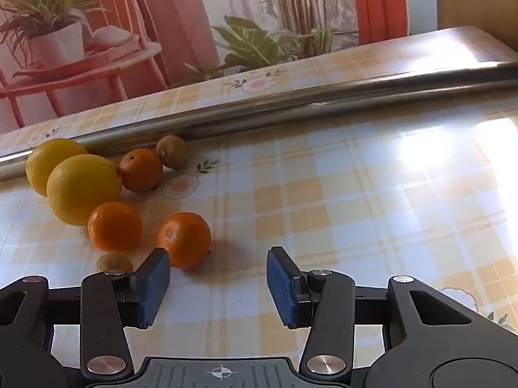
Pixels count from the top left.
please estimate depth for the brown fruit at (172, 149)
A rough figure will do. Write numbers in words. Three hundred eight millimetres
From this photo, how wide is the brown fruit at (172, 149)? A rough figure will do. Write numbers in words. Twenty-eight millimetres
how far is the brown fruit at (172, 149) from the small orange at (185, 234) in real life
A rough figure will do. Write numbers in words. One hundred four millimetres
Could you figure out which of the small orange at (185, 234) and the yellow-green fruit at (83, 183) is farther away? The yellow-green fruit
